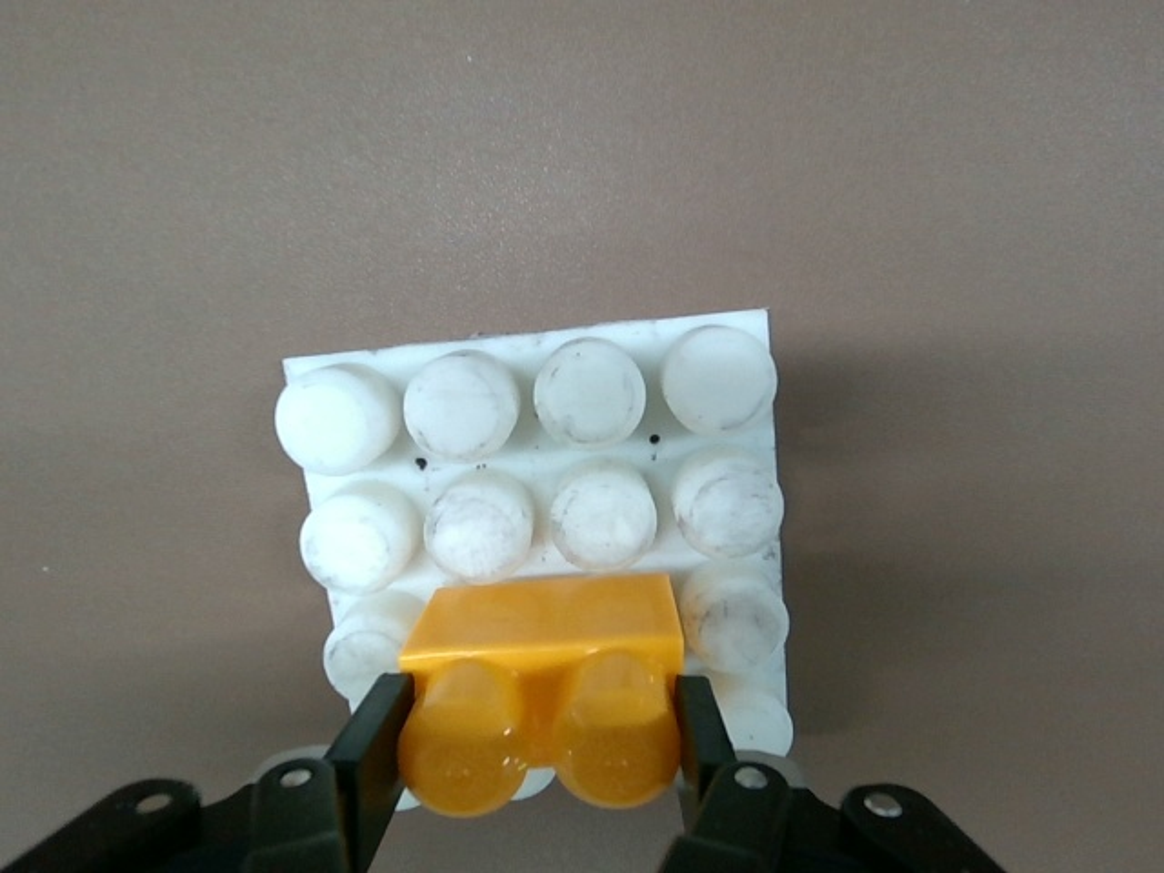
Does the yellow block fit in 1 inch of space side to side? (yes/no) no
